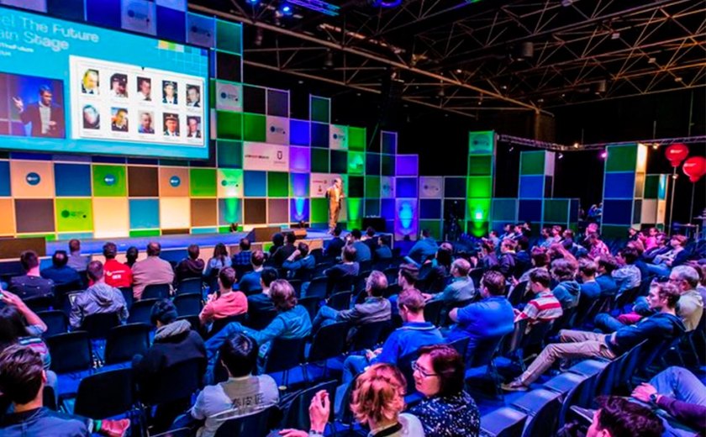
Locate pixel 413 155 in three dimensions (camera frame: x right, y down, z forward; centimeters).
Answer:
(234, -244, 1658)

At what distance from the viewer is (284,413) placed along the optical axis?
2371 millimetres

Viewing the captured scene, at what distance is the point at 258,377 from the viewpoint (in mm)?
2449

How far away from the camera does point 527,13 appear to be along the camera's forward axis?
1110cm

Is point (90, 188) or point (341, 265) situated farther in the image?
point (90, 188)

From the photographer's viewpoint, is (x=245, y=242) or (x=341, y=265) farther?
(x=245, y=242)

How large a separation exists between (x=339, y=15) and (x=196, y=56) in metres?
3.82

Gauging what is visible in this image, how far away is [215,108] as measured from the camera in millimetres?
10930

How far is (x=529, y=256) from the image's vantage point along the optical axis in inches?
321

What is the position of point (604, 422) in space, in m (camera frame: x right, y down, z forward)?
(0.99, 0.80, 1.69)

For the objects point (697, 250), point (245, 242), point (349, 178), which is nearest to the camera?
point (245, 242)

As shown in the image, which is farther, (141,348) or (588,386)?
(141,348)

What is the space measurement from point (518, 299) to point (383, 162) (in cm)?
1088

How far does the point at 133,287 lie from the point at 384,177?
11.4m

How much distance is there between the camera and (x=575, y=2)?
412 inches

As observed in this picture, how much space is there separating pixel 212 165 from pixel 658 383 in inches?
407

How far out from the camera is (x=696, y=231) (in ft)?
49.3

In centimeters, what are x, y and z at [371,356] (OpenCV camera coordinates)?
(15, 112, 348)

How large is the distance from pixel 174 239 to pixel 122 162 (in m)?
2.24

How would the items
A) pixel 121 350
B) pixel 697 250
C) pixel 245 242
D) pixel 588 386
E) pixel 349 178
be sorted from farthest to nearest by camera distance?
pixel 349 178, pixel 697 250, pixel 245 242, pixel 121 350, pixel 588 386

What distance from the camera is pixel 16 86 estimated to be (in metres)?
7.32

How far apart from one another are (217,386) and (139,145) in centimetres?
764

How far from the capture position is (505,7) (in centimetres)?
1071
